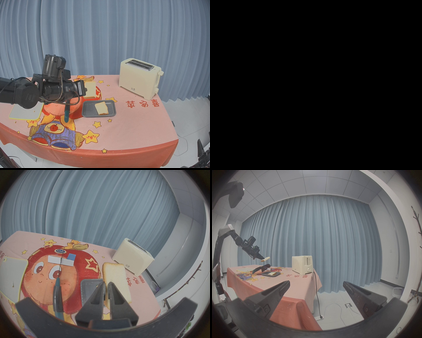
**Question:** Which is the closer of the two, the spot at pixel (136, 251) or the spot at pixel (61, 268)?
**Answer:** The spot at pixel (61, 268).

**Question:** Which is the closer of the two, the spot at pixel (112, 210) or the white block at pixel (53, 260)?
**Answer:** The white block at pixel (53, 260).

**Question:** Which is the closer of the two, the spot at pixel (80, 221) or the spot at pixel (104, 242)?
**Answer:** The spot at pixel (80, 221).

**Question:** Which is the closer of the two, the spot at pixel (92, 238) or the spot at pixel (137, 291)?
**Answer:** The spot at pixel (137, 291).

**Question:** Next, the distance between the spot at pixel (112, 210) and the white block at pixel (53, 260). No need to be exact. Don't use digits.
**Answer:** Ninety-one centimetres.

**Question:** Give me the direct distance from the spot at pixel (92, 238) to the spot at pixel (137, 291). No need to be exact. Don't use digits.
**Answer:** Ninety-two centimetres.

**Question:** Distance from the spot at pixel (104, 242) to the spot at pixel (61, 268)? No need to be exact. Don't use digits.
**Answer:** Ninety centimetres.

